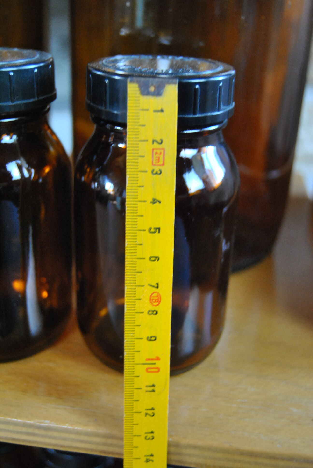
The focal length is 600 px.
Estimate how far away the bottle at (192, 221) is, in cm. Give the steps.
Edge pixels: (172, 55), (172, 374)
Physical size: about 12.7 cm
Apparent size = 374 - 55 = 319 px
Distance from the camera = focal length * physical size / apparent size = 600 * 12.7 / 319 = 23.9 cm
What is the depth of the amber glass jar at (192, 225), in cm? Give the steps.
Edge pixels: (172, 56), (172, 373)
Physical size: about 12.6 cm
Apparent size = 373 - 56 = 317 px
Distance from the camera = focal length * physical size / apparent size = 600 * 12.6 / 317 = 23.8 cm
